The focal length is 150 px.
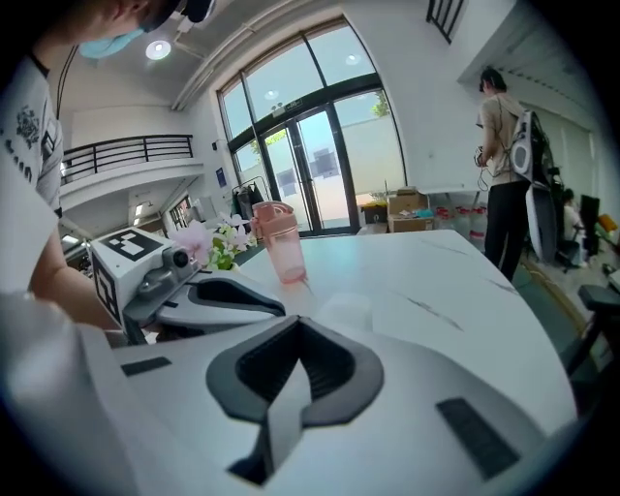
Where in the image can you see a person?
(503, 184)

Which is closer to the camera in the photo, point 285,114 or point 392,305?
point 392,305

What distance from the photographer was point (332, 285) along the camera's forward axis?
0.30 metres

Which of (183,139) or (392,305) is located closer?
(392,305)

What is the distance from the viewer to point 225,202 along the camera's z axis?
335.8 cm

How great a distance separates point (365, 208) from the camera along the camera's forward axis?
206.3cm

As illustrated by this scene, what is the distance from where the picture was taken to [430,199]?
52.08 inches

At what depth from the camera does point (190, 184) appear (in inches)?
145.86

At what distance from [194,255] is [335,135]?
2.78 metres

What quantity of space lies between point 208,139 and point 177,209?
11.767 ft

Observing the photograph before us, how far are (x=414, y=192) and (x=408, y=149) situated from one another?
0.65 metres

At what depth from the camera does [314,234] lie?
3.08m

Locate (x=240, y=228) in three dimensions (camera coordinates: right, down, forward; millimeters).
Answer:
(-129, -42, 294)

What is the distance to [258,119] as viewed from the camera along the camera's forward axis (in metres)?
2.40

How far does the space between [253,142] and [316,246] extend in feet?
10.94

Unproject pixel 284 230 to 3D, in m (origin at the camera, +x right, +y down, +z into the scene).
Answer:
(-0.034, -0.035, 0.280)

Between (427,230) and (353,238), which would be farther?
(427,230)

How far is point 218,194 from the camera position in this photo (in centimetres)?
334.2
